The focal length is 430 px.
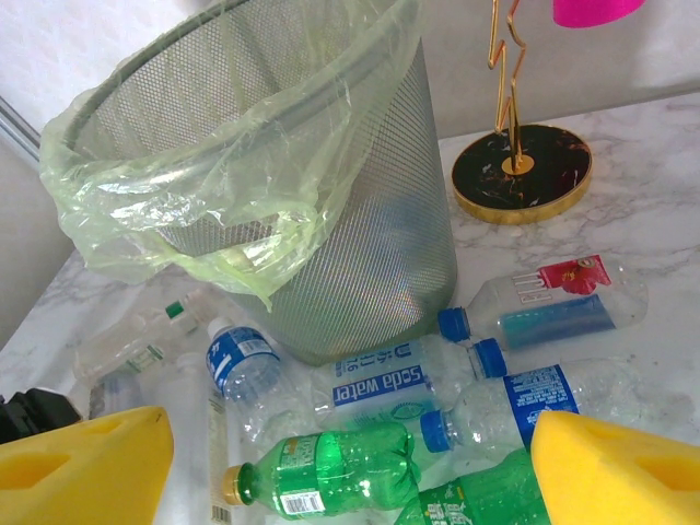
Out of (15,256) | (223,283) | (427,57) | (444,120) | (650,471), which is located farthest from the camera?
(15,256)

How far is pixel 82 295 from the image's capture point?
0.680 metres

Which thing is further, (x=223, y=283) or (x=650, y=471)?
(x=223, y=283)

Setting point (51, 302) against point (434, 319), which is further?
point (51, 302)

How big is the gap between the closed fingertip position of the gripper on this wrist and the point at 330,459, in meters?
0.252

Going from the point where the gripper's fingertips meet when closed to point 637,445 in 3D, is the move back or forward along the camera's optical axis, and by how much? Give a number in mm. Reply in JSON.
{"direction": "back", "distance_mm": 20}

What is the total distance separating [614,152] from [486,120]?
17.9 cm

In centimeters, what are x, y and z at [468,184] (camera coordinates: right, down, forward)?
(14.1, -9.7, 51.0)

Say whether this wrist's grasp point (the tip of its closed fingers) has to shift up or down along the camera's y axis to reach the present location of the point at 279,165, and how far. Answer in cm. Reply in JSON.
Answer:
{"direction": "up", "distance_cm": 8.4}

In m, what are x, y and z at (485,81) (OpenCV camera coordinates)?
(0.179, -0.244, 0.565)

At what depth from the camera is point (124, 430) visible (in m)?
0.078

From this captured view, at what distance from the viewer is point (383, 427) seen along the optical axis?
1.101 feet

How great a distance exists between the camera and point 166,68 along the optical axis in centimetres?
37.4

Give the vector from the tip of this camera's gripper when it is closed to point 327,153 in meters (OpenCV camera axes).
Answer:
(-0.012, -0.092, 0.120)

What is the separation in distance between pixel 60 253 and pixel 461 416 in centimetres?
84.4

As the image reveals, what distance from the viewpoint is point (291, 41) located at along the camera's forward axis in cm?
39.6

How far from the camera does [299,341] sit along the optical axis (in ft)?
1.226

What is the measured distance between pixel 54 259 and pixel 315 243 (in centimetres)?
79.7

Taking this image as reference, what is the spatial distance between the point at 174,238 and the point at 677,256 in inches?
16.59

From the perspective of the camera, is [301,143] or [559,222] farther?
[559,222]

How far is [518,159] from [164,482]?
1.641 ft

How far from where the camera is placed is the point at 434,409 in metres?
0.337

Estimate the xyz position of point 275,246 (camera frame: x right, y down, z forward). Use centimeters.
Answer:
(-4.3, -1.1, 25.0)

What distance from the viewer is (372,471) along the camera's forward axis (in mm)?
312

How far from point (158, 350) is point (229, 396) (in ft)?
0.493

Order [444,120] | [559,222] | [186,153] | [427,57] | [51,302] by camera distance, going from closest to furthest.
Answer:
1. [186,153]
2. [559,222]
3. [427,57]
4. [444,120]
5. [51,302]

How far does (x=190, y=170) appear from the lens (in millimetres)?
197
